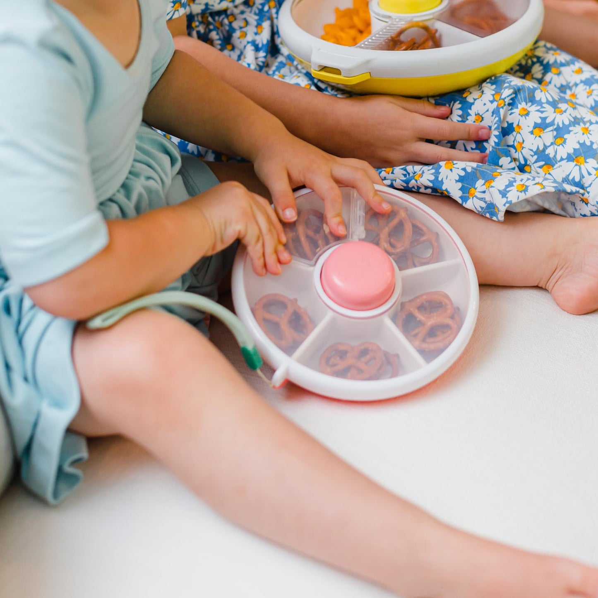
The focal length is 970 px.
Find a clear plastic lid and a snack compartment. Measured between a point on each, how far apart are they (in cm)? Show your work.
Clear plastic lid: pixel (366, 298), depth ≈ 85.0 cm
Snack compartment: pixel (361, 350), depth ≈ 85.5 cm
Gap in the image plane ≈ 4.5 cm
Depth gap = 85.5 - 85.0 = 0.5 cm
Total distance = sqrt(gap in the image plane^2 + depth gap^2) = sqrt(4.5^2 + 0.5^2) = 4.5 cm
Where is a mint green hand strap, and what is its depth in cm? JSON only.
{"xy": [188, 302], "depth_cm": 79.4}
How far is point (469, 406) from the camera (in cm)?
84.1
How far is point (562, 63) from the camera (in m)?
1.057
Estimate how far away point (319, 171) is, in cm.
90.7
